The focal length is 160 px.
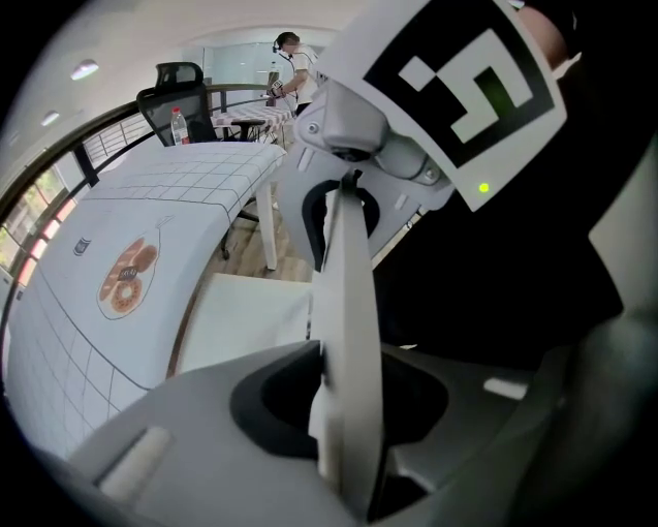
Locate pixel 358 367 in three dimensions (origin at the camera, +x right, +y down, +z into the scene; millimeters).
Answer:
(15, 53, 71)

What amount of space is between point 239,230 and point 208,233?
1068mm

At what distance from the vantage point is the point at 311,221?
11.3 cm

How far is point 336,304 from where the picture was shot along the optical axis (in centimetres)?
10.5

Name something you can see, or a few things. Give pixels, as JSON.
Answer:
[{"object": "distant person", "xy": [294, 59]}]

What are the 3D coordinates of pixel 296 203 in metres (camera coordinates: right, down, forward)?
(-0.022, -0.042, 0.102)

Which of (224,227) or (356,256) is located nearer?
(356,256)

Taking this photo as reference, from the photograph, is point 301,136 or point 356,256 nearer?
point 301,136

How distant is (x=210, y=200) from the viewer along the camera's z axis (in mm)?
250

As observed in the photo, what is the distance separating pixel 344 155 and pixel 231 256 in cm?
117.0

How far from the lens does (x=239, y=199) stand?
0.971ft

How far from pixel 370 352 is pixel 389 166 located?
9.9 cm

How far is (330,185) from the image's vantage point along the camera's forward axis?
0.092 m

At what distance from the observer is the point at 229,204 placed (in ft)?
0.875

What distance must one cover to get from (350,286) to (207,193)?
34.8 cm

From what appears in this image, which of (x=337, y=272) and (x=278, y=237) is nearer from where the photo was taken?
(x=337, y=272)

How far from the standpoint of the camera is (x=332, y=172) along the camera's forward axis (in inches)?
3.36

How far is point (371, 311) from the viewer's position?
0.299ft
